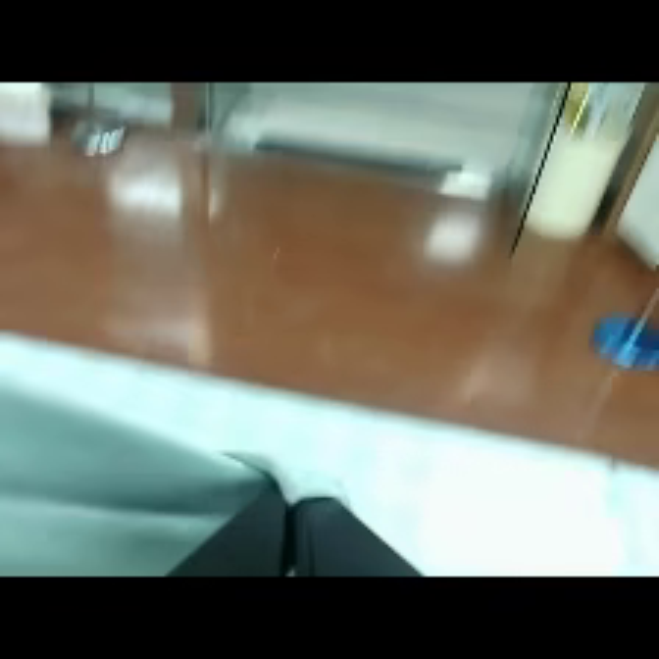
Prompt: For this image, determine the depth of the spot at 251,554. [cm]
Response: Along the camera's viewing axis, the spot at 251,554 is 14 centimetres out.

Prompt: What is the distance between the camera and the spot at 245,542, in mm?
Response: Looking through the camera, the spot at 245,542 is about 146 millimetres away.

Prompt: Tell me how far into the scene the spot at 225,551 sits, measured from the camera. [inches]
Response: The camera sees the spot at 225,551 at a depth of 6 inches.

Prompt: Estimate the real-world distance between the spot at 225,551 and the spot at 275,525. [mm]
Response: Measured in 3D, the distance from the spot at 225,551 to the spot at 275,525 is 21 millimetres.

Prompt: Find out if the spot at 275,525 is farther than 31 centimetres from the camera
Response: nope

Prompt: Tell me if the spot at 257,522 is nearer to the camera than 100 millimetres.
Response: nope

